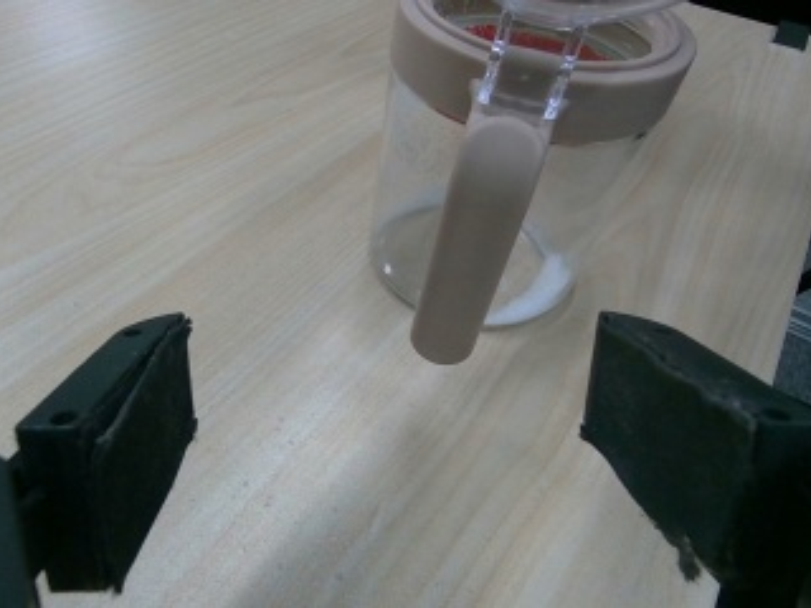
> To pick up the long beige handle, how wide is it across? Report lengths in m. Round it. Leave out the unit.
0.02
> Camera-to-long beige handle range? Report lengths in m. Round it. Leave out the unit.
0.11
